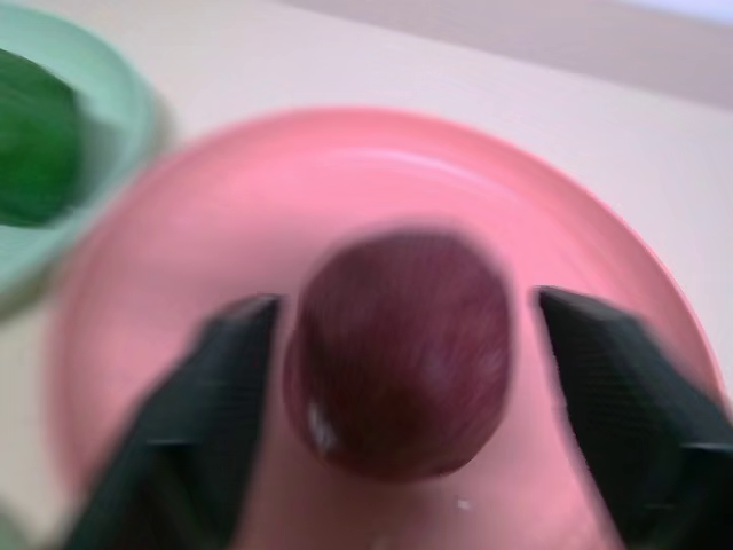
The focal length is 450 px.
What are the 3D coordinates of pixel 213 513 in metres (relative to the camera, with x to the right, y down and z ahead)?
(-0.022, 0.035, 0.066)

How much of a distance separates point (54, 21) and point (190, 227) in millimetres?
136

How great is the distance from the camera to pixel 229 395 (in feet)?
0.230

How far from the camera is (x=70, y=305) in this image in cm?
12.8

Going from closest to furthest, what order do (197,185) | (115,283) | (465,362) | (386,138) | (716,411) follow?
(716,411) < (465,362) < (115,283) < (197,185) < (386,138)

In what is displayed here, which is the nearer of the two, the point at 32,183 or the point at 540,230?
the point at 32,183

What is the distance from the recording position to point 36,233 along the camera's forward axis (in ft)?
0.494

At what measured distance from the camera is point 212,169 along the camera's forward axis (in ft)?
0.587

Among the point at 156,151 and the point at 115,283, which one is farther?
the point at 156,151

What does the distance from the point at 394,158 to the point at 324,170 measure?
0.033 meters

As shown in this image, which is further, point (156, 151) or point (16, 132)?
point (156, 151)

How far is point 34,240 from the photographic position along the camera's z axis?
0.149 m

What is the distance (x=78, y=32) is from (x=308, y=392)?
21.3 cm

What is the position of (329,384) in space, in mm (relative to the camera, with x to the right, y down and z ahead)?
(-7, 23, 95)

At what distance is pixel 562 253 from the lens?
0.187 meters

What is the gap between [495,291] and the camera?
0.352ft

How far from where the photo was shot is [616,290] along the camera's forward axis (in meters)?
0.172

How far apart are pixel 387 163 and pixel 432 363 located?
0.437 ft

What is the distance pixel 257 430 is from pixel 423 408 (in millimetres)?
33

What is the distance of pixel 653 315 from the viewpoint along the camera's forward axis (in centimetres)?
16.2

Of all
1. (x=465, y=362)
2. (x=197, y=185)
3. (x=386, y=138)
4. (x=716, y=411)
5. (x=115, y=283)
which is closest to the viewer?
(x=716, y=411)

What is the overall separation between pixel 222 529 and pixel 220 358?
0.086 ft

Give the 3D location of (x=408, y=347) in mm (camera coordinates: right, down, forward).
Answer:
(10, 15, 92)
